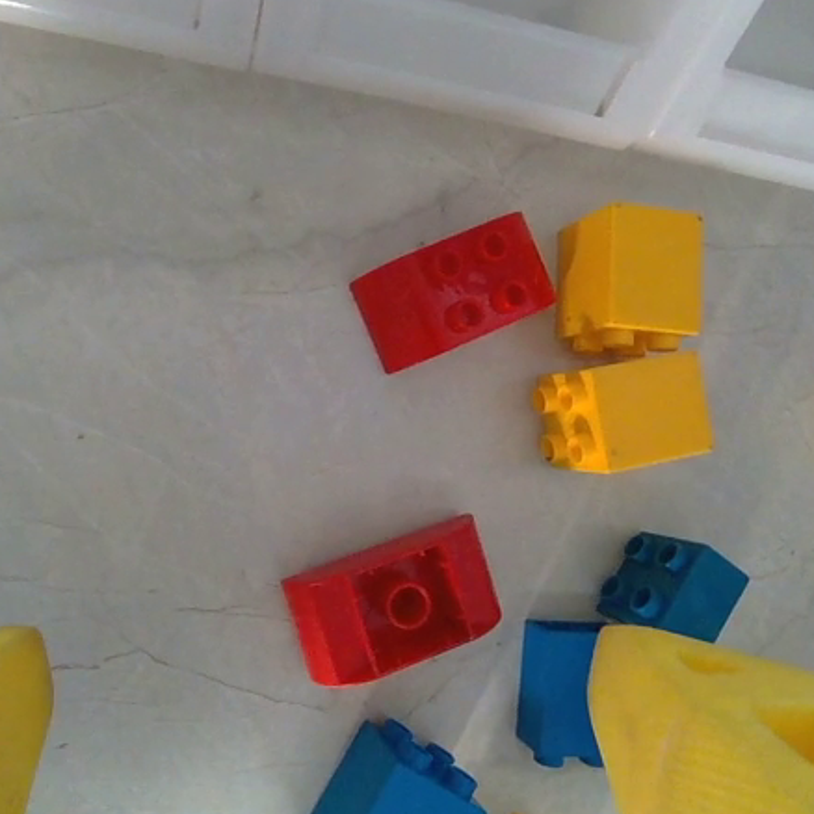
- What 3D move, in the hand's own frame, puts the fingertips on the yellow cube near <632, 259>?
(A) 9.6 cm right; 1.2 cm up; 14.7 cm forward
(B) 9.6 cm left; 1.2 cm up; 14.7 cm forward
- (A)
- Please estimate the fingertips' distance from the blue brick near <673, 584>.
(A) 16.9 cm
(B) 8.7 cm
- (A)
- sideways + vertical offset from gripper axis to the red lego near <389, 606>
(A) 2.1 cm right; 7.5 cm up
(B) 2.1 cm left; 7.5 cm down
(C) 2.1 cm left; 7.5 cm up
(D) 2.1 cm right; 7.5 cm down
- (D)
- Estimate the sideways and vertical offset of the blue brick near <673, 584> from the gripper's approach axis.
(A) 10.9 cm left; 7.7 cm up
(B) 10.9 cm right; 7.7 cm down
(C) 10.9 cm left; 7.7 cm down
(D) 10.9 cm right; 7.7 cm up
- (B)
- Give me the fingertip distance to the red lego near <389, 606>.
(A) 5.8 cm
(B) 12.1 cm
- (B)
